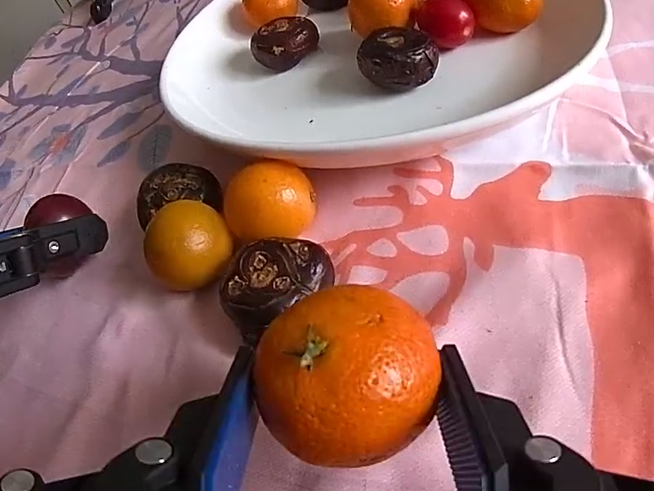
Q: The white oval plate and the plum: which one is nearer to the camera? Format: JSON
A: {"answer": "plum"}
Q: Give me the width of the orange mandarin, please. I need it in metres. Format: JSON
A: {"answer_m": 0.042}
